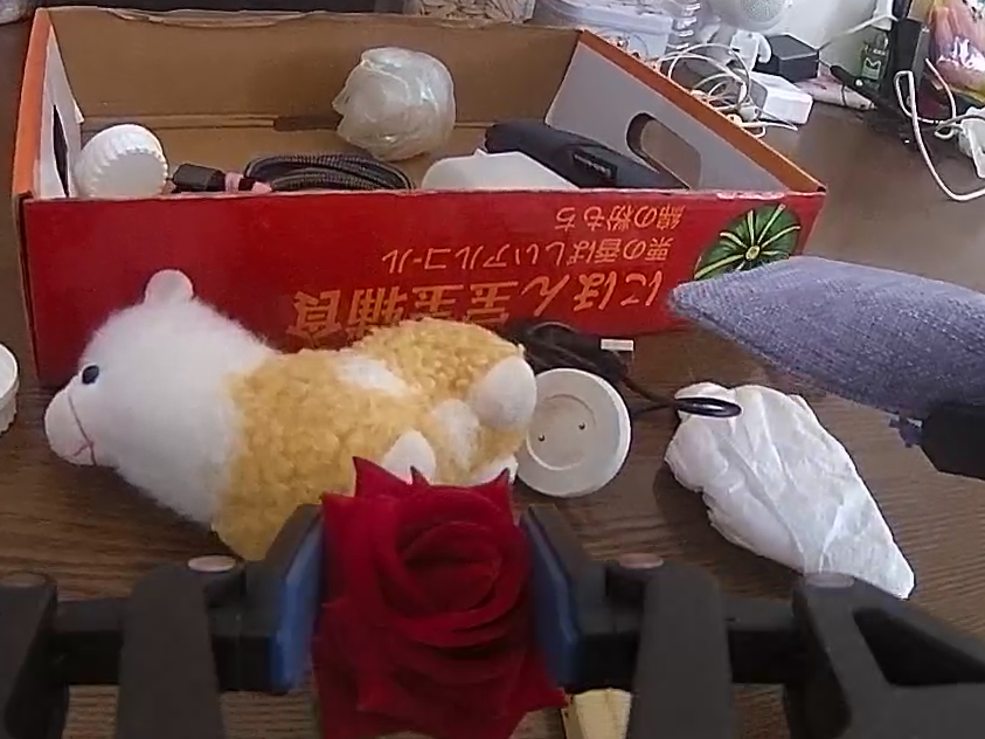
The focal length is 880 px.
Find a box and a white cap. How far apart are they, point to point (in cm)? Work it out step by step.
Box: pixel (313, 266), depth ≈ 28.2 cm
White cap: pixel (580, 435), depth ≈ 26.4 cm
Offset across the image ≈ 9.9 cm
Depth offset = 28.2 − 26.4 = 1.8 cm
Distance = √(offset across the image² + depth offset²) = √(9.9² + 1.8²) = 10.1 cm
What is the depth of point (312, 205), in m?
0.27
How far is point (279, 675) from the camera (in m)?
0.10
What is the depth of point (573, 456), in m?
0.26
